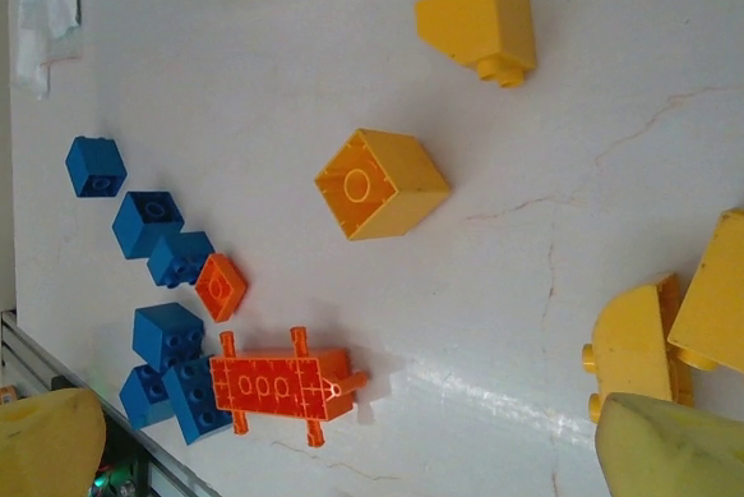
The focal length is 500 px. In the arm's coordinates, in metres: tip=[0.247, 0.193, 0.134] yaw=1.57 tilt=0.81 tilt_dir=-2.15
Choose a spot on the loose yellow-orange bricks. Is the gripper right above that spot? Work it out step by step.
Loose yellow-orange bricks: at (633, 345)
Going straight down, the gripper lands at: (566, 313)
Offset right in the picture ~ 0.029 m
Offset up in the picture ~ 0.000 m
Picture right, in the arm's axes = (cos(yaw), sin(yaw)) = (cos(1.57), sin(1.57)) = (0.001, 1.000)
Picture up, in the arm's axes = (-sin(yaw), cos(yaw)) = (-1.000, 0.001)
Move = offset right * picture right + offset up * picture up = 0.029 * (0.001, 1.000) + 0.000 * (-1.000, 0.001) = (0.000, 0.029) m
New position = tip + move = (0.247, 0.193) + (0.000, 0.029) = (0.247, 0.222) m
Distance to move = sqrt(0.000**2 + 0.029**2) = 0.029 m
Lined up (within 0.02 m)? 0.029 >= 0.02, so no
